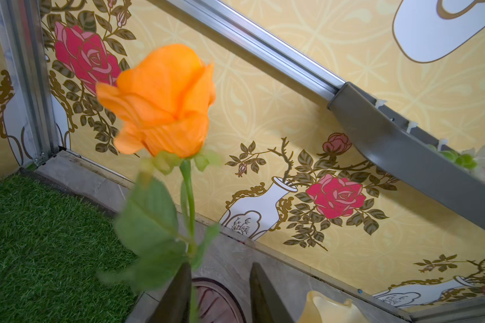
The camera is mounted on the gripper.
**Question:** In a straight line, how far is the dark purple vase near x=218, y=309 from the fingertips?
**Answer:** The fingertips are 5.6 in from the dark purple vase near x=218, y=309.

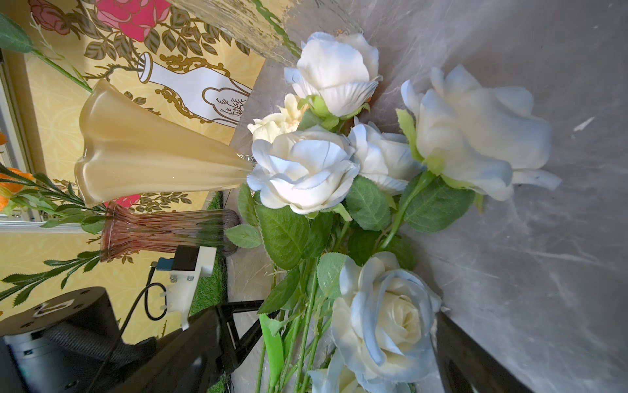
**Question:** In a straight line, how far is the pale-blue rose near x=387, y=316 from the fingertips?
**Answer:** The fingertips are 2.7 in from the pale-blue rose near x=387, y=316.

